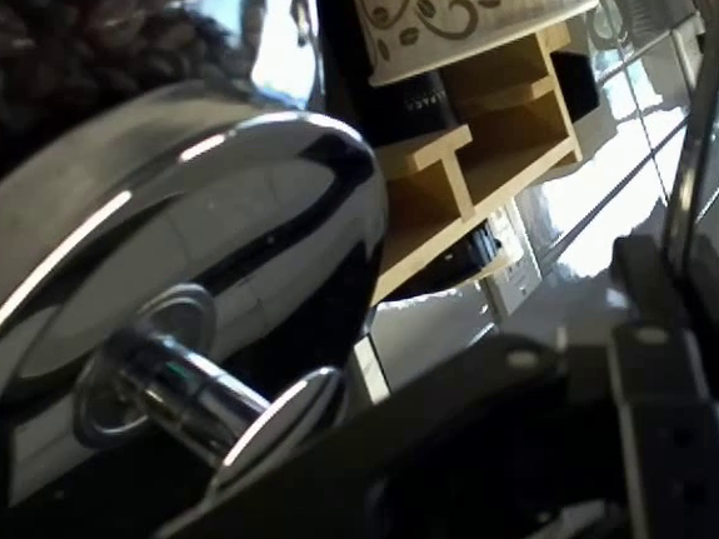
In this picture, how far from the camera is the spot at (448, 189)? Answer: 39.9 cm
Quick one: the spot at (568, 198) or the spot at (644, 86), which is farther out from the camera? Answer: The spot at (644, 86)
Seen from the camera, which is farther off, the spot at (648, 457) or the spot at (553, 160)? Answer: The spot at (553, 160)
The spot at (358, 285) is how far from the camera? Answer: 23.2 cm
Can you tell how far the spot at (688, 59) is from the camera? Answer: 108.7 cm
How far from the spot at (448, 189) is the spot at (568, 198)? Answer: 41.3 cm
